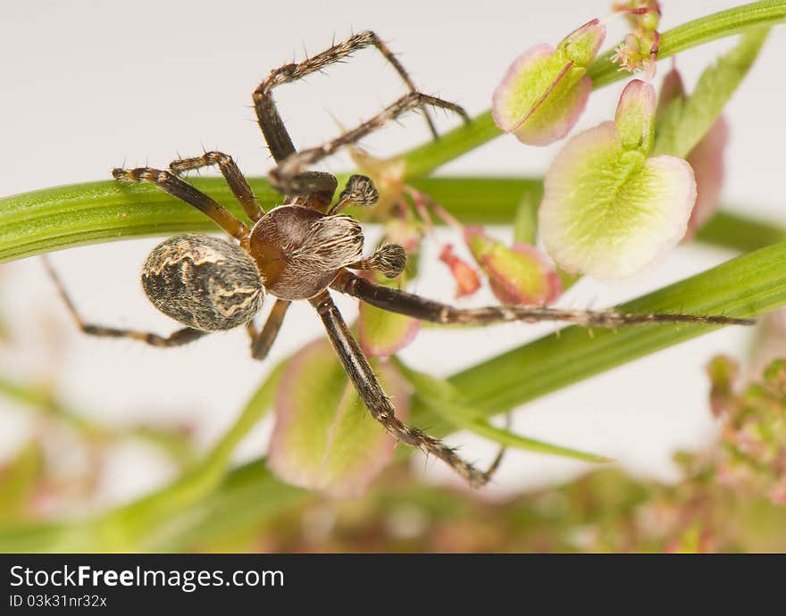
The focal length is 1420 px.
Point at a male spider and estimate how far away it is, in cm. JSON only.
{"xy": [309, 256], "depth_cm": 4.9}
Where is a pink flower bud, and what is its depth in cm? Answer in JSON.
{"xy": [514, 270], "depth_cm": 4.2}
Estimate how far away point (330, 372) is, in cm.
4.5
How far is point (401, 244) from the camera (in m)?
0.04
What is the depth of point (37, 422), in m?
0.06
